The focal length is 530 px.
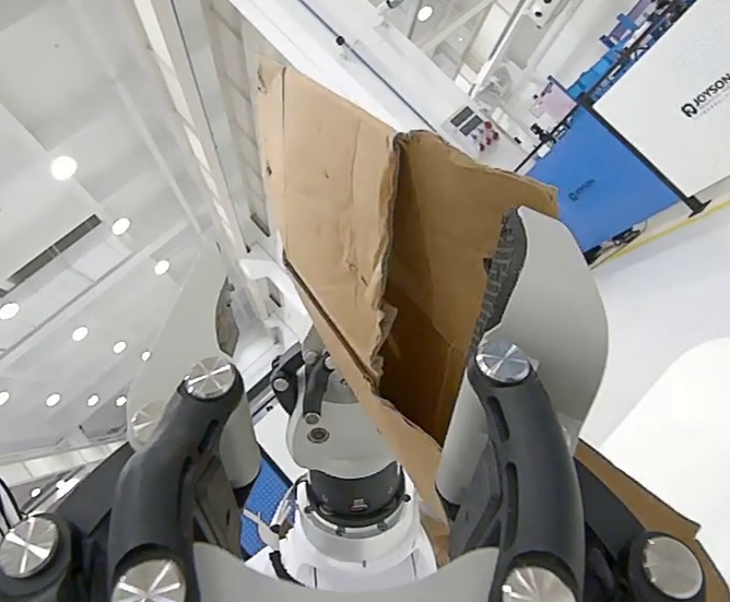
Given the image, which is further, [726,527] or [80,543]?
[726,527]

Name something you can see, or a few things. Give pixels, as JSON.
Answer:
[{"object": "carton panel", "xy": [356, 208]}]

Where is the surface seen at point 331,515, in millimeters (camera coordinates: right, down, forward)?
(-23, 123, 322)

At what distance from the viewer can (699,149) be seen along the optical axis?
299.6cm

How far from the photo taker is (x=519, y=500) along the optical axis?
0.07 m

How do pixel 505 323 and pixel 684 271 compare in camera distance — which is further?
pixel 684 271

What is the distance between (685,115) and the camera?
114.13 inches

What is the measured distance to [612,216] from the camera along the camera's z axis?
3.67 metres

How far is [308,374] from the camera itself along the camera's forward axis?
294 mm

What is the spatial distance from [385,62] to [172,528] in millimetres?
3139

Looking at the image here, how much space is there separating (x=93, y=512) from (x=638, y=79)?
3.53m

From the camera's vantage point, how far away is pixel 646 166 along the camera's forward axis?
10.627 ft

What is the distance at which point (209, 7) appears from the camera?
341.5cm

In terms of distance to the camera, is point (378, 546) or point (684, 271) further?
point (684, 271)

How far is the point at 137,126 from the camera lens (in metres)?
3.92

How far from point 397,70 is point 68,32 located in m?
1.94

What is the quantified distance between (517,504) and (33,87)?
3.81 m

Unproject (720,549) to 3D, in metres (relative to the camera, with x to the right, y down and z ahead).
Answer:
(0.263, 0.186, 0.401)
